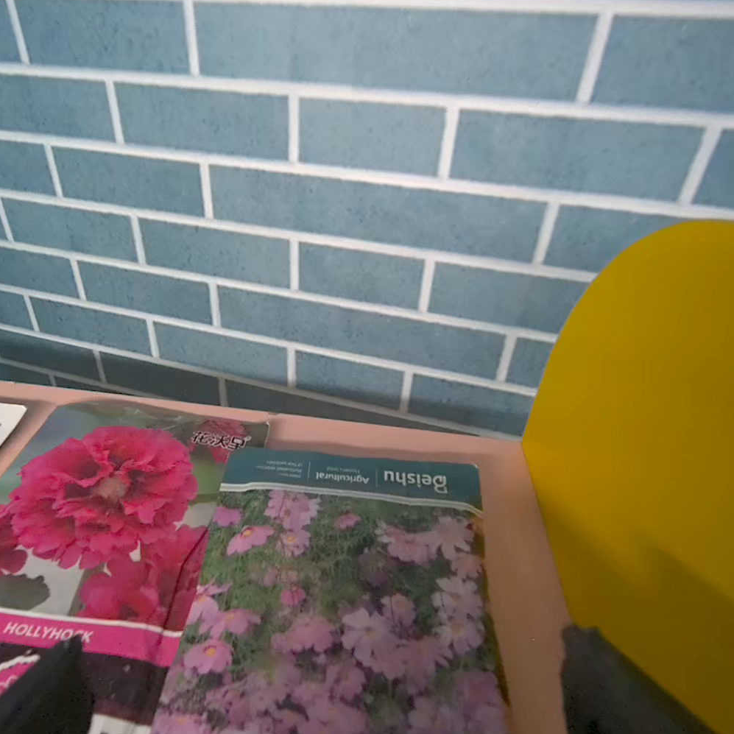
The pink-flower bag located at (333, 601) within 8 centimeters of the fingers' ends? no
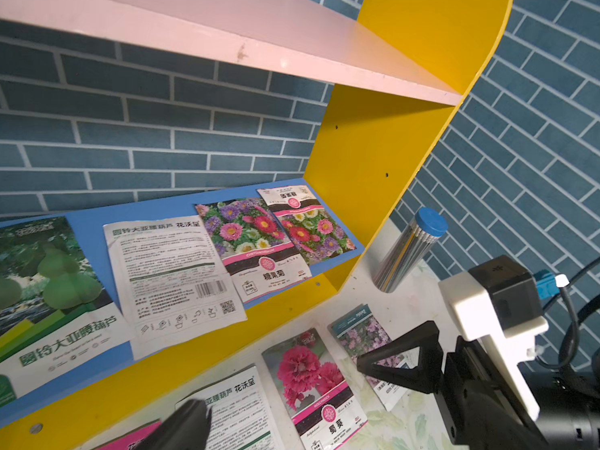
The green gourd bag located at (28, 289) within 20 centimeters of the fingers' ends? no
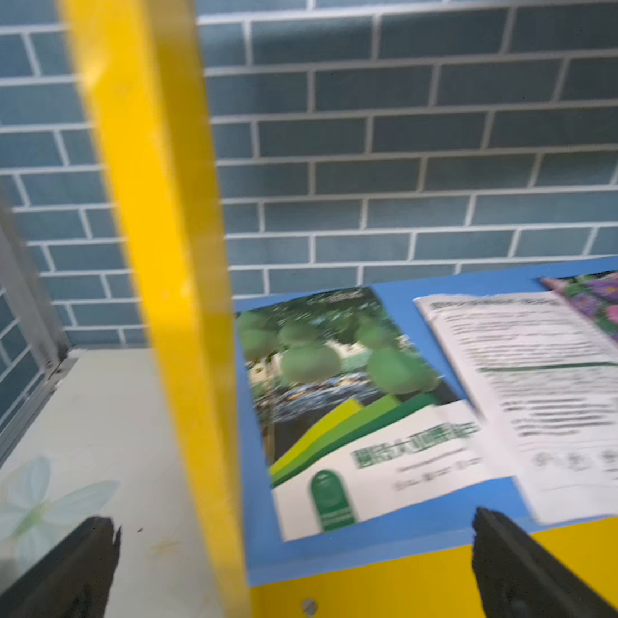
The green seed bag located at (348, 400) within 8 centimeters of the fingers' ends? no
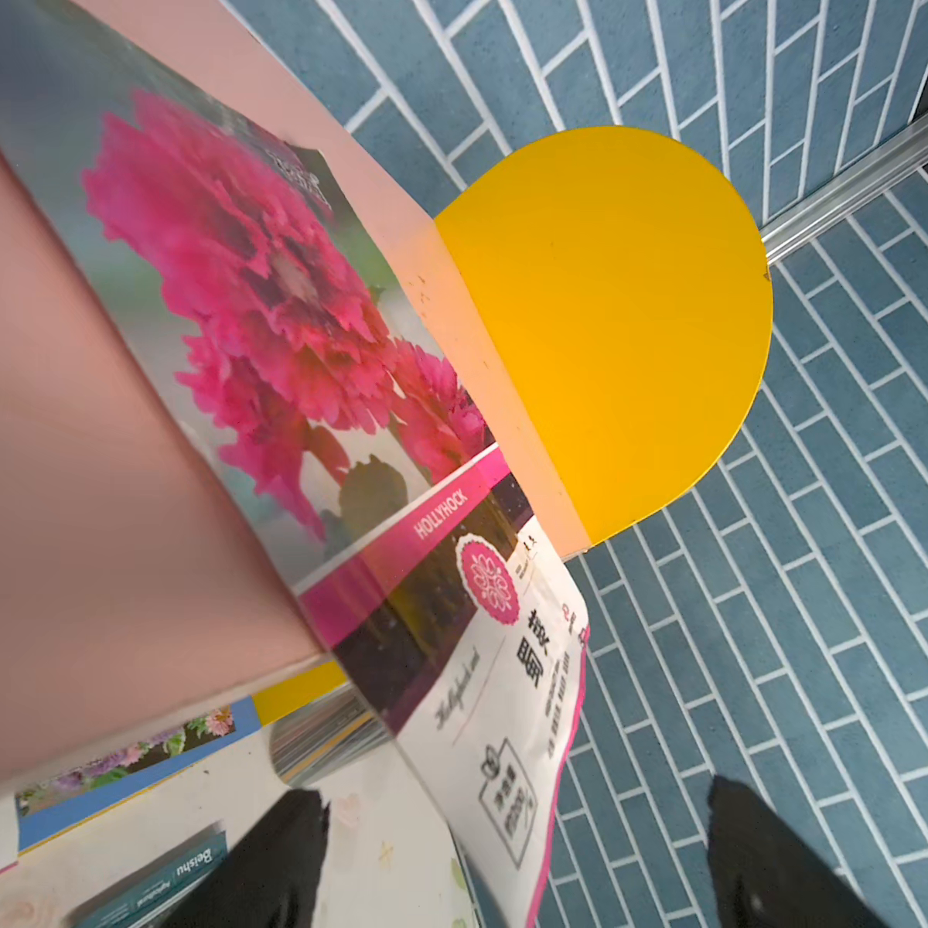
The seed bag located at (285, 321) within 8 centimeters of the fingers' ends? no
